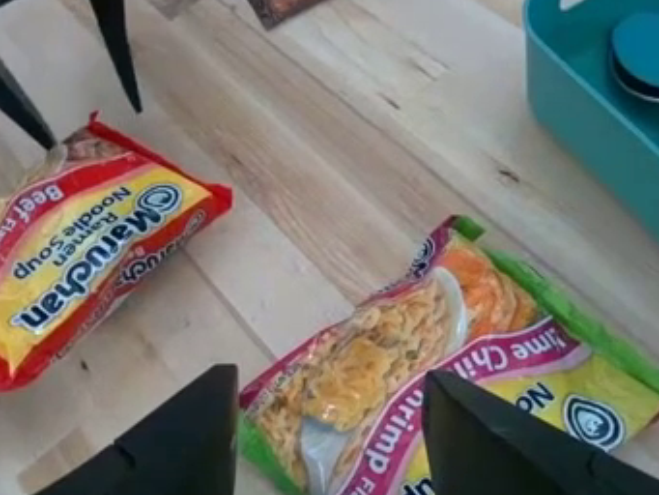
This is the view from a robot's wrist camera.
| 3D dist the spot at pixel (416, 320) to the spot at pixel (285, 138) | 5.8 inches |
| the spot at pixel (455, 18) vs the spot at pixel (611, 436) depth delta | 5.7 inches |
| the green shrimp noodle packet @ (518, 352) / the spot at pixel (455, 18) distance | 8.5 inches |
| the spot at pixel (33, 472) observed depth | 11.2 inches |
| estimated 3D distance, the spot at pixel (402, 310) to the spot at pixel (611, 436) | 3.4 inches |
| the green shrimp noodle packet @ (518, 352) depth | 9.6 inches |
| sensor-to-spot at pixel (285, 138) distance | 14.0 inches |
